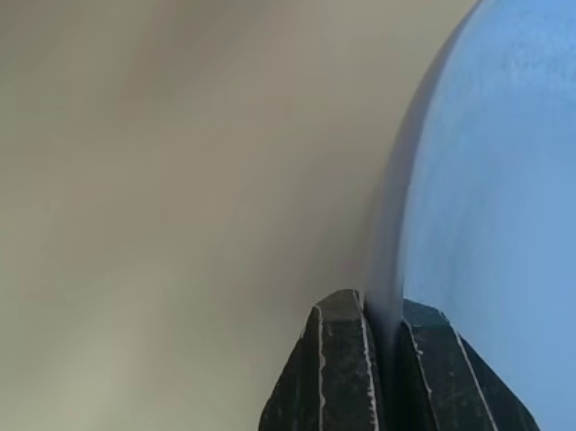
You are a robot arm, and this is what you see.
**Depth of point x=555, y=164 minus depth of point x=464, y=180 (centimeters)? Leave out the unit.**
2.2

**Depth of point x=121, y=426 minus depth of point x=521, y=413 (centimeters)? Leave out the unit.**
6.3

**How far from point x=169, y=269 is point x=464, y=180 (centimeters)? Leave out the unit.**
7.7

**What's the length of the vector from point x=521, y=413 to point x=121, y=426 (centimeters)? Leave out the unit.**
9.5

**How distant is point x=493, y=273 from point x=504, y=121 (centimeters)? Leave out the unit.**
4.0

**Under 8.2 centimeters from the camera, point x=169, y=269?**
No

